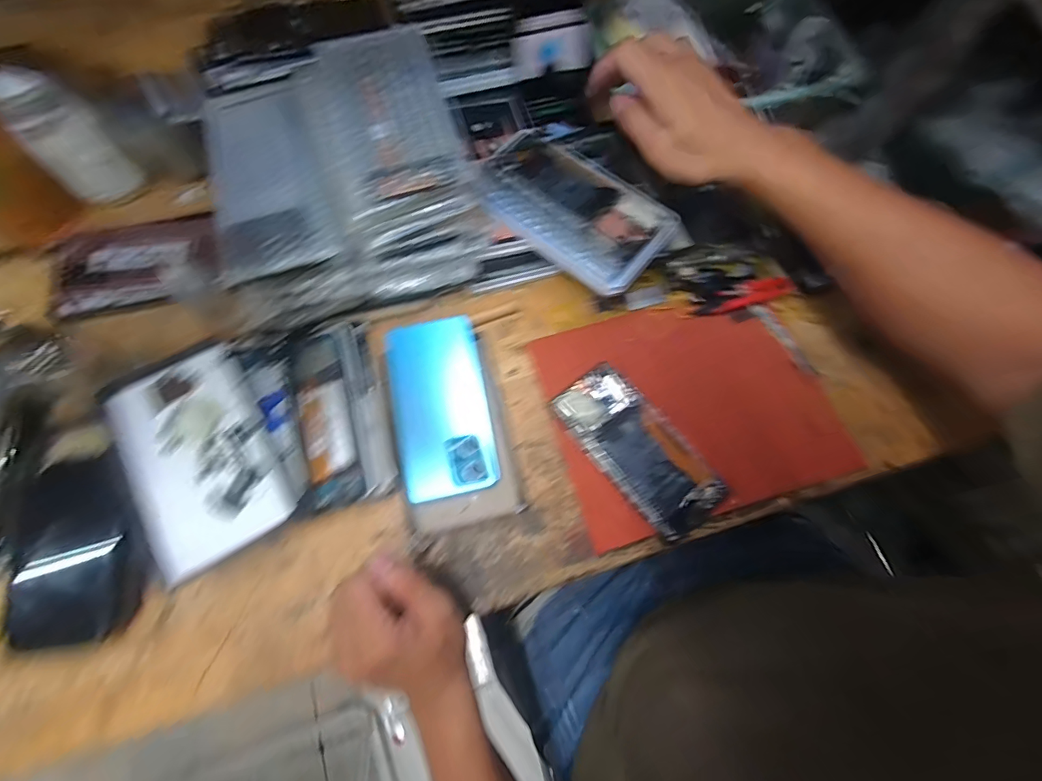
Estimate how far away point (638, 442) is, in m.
0.412
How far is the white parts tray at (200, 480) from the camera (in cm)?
39.3
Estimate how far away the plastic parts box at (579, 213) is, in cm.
44.1
